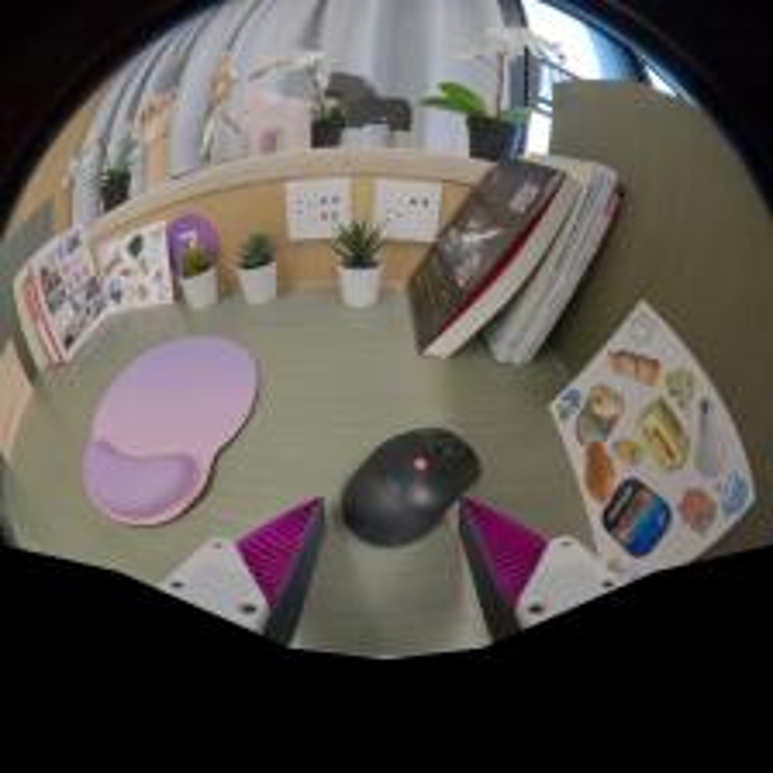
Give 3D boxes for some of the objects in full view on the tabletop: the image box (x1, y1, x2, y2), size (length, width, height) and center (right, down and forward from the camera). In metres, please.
1. black computer mouse: [342, 428, 480, 545], [0.094, 0.060, 0.041], [0.016, 0.069, 0.195] m

